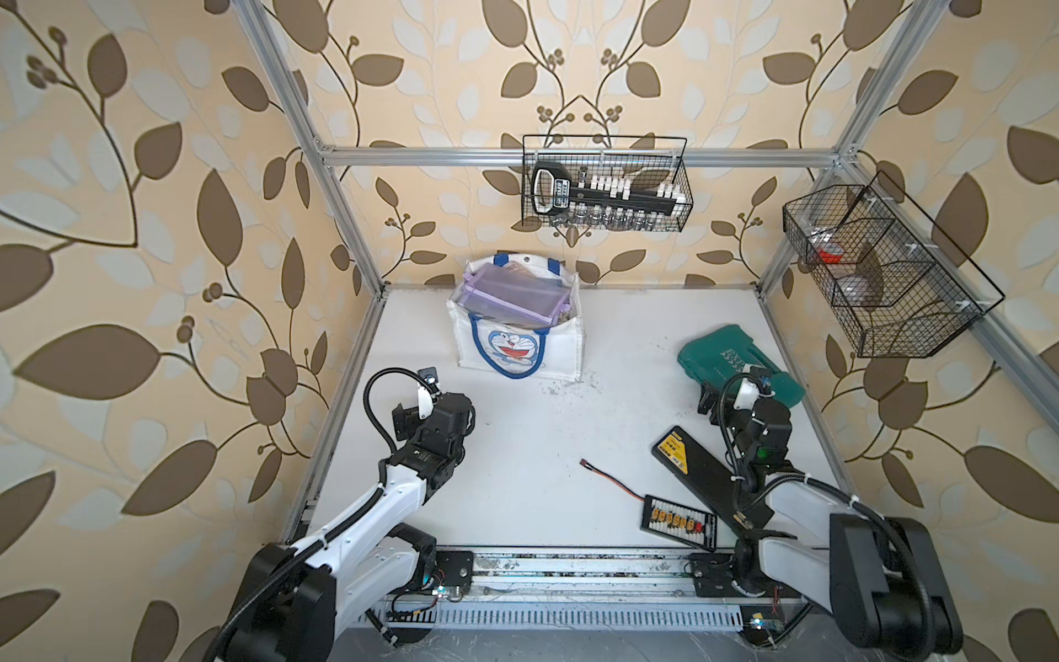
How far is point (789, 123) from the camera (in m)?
0.895
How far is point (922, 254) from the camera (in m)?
0.707
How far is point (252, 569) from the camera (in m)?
0.421
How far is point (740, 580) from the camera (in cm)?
68.8
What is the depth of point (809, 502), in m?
0.543
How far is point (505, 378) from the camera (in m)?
0.963
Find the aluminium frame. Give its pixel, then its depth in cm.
(482, 574), 76.4 cm
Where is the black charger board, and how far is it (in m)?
(670, 521), 0.798 m
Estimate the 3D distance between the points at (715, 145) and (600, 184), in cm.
31.0
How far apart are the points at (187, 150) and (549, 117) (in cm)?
64.2
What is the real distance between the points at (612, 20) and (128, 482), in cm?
105.3
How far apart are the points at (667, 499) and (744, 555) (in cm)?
18.1
